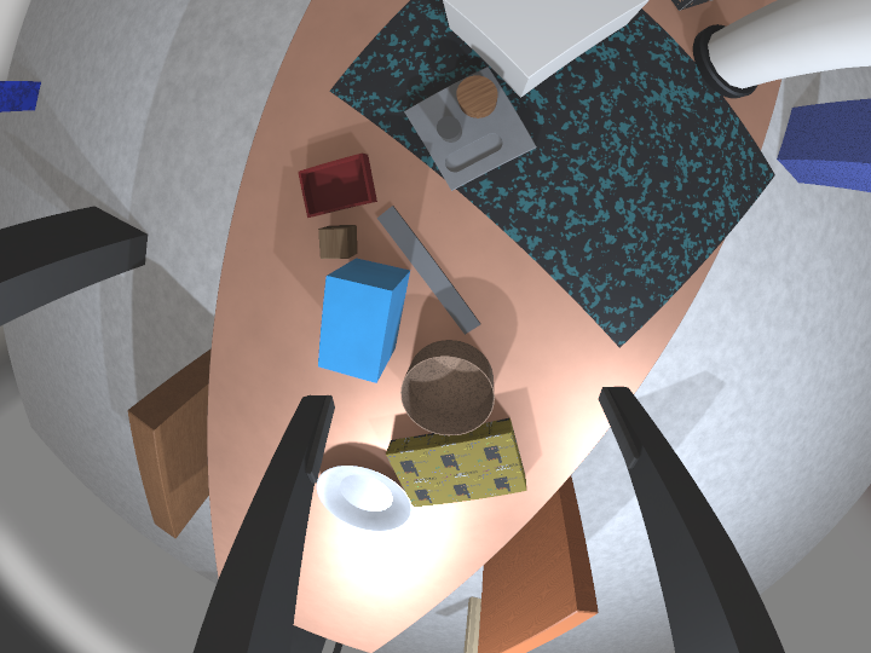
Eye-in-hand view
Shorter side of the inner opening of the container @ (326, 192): 4.7cm
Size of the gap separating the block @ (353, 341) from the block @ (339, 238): 0.5cm
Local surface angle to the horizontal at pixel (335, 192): 0 deg
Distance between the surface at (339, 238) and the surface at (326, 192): 6.2cm
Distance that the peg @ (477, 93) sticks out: 2.7cm
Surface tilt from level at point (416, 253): 1 deg
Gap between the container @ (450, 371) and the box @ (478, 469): 2.1cm
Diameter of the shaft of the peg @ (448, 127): 2.2cm
